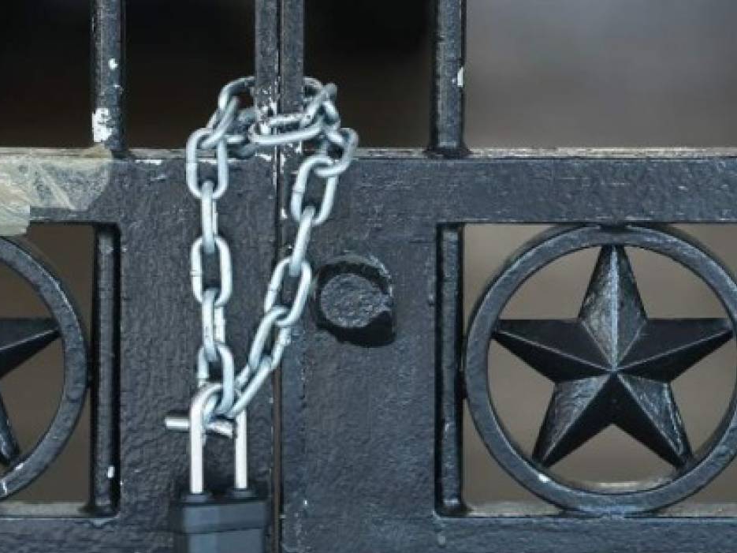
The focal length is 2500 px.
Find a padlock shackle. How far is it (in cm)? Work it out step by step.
Position in the image: (199, 435)
Edges: (193, 492), (206, 384)
Apparent size = sqrt((206 - 193)^2 + (492 - 384)^2) = 109 px
Real size ≈ 5.7 cm
Depth = focal length * real size / apparent size = 2500 * 5.7 / 109 = 130.7 cm
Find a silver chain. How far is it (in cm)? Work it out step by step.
Position in the image: (307, 213)
Edges: (225, 417), (305, 80)
Apparent size = sqrt((305 - 225)^2 + (417 - 80)^2) = 346 px
Real size ≈ 18.3 cm
Depth = focal length * real size / apparent size = 2500 * 18.3 / 346 = 132.2 cm
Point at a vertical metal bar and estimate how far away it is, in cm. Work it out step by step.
Position in the image: (449, 370)
Edges: (449, 226), (449, 512)
Apparent size = 512 - 226 = 286 px
Real size ≈ 15.9 cm
Depth = focal length * real size / apparent size = 2500 * 15.9 / 286 = 139.0 cm
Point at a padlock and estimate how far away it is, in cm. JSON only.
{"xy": [219, 525], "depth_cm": 132.2}
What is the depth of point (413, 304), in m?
1.379
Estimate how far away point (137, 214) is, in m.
1.372
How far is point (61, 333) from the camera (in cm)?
138.8
